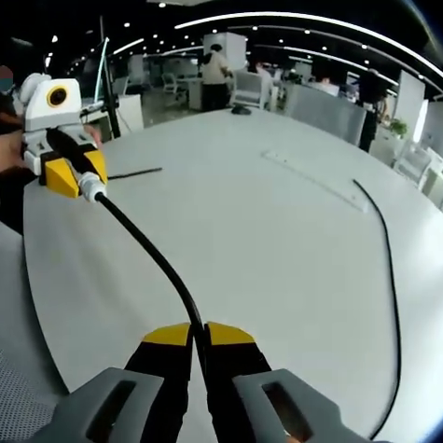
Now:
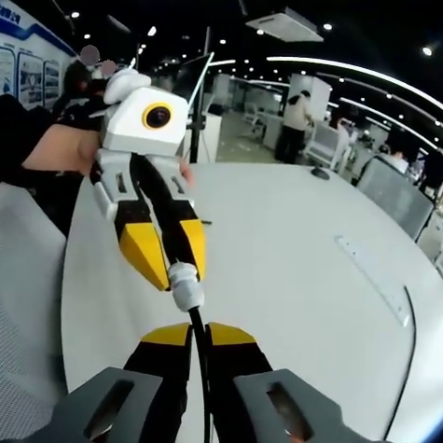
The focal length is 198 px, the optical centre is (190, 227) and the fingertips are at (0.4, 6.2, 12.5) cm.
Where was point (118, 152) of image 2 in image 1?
[36, 130]
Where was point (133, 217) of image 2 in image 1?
[51, 159]
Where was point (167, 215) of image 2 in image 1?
[75, 153]
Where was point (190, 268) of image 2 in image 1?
[92, 173]
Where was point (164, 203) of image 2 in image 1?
[73, 148]
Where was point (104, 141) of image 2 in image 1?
[25, 127]
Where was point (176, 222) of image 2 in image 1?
[81, 154]
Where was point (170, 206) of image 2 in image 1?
[77, 148]
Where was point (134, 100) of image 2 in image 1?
[39, 91]
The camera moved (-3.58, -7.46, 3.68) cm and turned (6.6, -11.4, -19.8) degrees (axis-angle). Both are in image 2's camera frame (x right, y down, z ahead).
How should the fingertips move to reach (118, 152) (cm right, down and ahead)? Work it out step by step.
Same point in image 1: (36, 130)
Lens distortion: too large to triangulate
Depth by eye ≈ 18.2 cm
Right of the camera ≈ -7.3 cm
Down from the camera ≈ -7.7 cm
Offset = (right, down, depth) - fingertips = (-7.3, -7.7, 18.2) - (0.4, 6.2, 12.5) = (-7.7, -13.9, 5.7) cm
If I closed now, would that point be between the fingertips? no
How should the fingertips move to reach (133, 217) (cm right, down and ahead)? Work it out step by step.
Same point in image 1: (51, 159)
Lens distortion: too large to triangulate
Depth by eye ≈ 14.2 cm
Right of the camera = (x - centre x) * depth / focal length = (133 - 190) * 14.2 / 198 = -4.1 cm
Down from the camera = (y - centre y) * depth / focal length = (217 - 227) * 14.2 / 198 = -0.7 cm
Offset = (right, down, depth) - fingertips = (-4.1, -0.7, 14.2) - (0.4, 6.2, 12.5) = (-4.5, -6.9, 1.7) cm
If I closed now, would that point be between the fingertips? no
